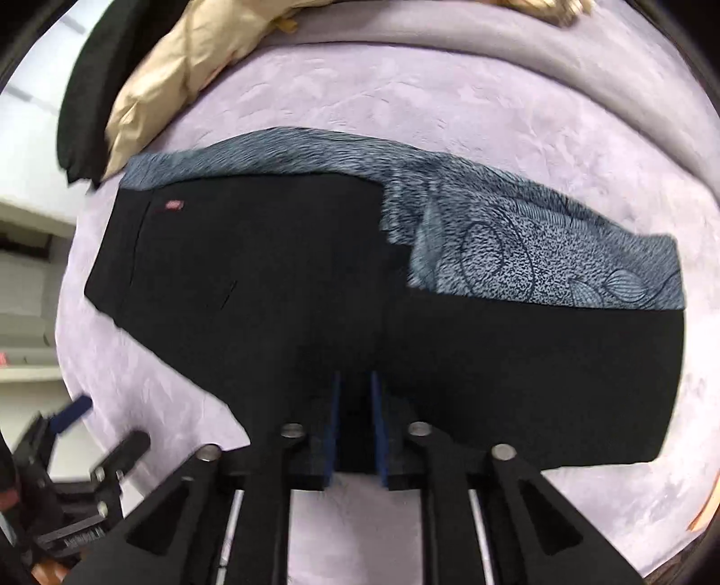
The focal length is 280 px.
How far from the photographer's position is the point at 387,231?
0.478 ft

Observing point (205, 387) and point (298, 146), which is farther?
point (205, 387)

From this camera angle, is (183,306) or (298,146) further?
(183,306)

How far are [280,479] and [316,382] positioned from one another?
0.093 metres

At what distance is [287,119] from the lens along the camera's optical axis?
0.632 ft

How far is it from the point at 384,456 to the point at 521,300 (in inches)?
4.24

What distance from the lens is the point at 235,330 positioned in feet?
0.573

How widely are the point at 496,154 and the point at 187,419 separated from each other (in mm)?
321

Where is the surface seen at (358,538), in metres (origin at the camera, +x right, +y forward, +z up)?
(0.004, 0.148, -0.170)

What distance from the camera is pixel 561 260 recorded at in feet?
0.405

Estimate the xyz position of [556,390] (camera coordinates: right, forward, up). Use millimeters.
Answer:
(114, 119, -48)

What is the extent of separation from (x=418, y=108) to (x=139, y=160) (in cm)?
30.3

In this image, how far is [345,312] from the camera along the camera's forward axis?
152mm

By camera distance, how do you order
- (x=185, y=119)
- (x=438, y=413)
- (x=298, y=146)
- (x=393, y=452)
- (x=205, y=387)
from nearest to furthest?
(x=393, y=452), (x=438, y=413), (x=298, y=146), (x=205, y=387), (x=185, y=119)

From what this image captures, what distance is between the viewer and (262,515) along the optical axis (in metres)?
0.047

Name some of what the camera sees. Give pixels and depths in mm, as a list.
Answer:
- pants (279, 279): 165 mm

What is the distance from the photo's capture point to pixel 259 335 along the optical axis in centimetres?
16.7

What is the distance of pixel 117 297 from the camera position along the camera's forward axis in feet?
0.700
